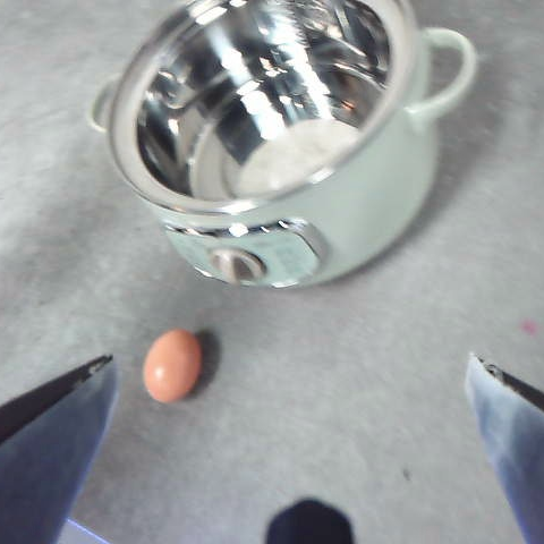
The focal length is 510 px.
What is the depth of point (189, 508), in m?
0.38
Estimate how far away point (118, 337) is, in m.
0.47
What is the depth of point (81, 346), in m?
0.48
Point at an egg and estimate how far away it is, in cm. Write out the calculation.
Position in the image: (172, 365)
Edge pixels: (155, 399), (189, 332)
Size in the image = √((189 − 155)² + (399 − 332)²) = 75 px
Actual size ≈ 5.8 cm
Depth = focal length × actual size ÷ size in the image = 510 × 5.8 ÷ 75 = 39.4 cm
